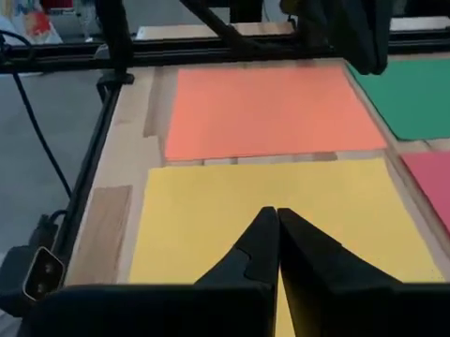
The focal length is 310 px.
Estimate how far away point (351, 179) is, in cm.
38.3
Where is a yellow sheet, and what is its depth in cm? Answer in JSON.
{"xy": [206, 200], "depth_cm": 35.6}
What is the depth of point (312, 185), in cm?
37.4
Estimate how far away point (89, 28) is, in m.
2.14
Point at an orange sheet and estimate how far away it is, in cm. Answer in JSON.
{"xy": [262, 111], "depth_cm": 47.8}
